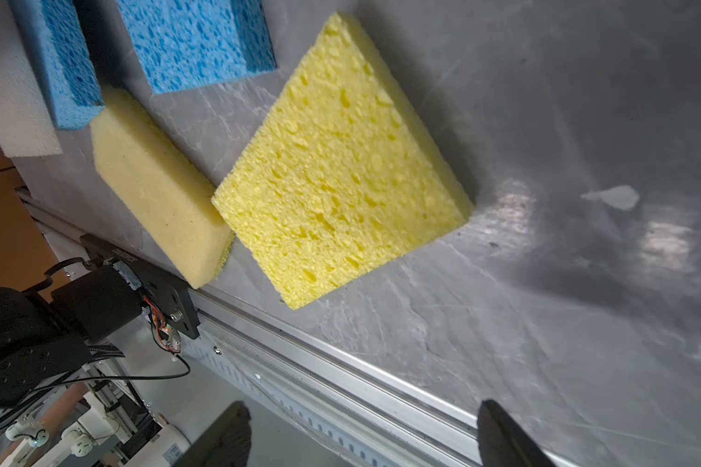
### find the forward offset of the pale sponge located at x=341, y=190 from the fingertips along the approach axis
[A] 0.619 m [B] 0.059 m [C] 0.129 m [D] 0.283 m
B

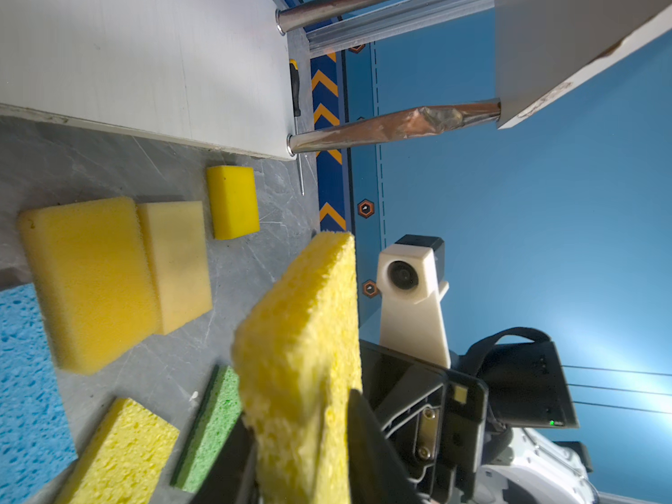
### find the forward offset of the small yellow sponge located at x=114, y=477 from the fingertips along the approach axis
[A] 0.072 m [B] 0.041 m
A

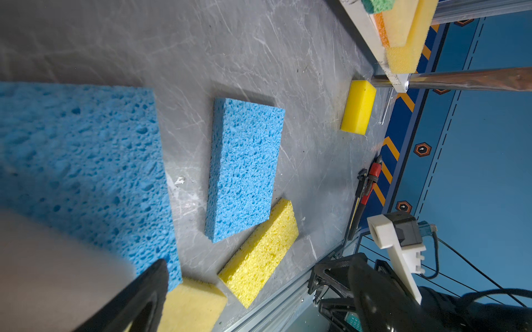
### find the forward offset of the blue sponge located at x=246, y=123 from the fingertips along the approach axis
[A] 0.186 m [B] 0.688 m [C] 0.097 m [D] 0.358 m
C

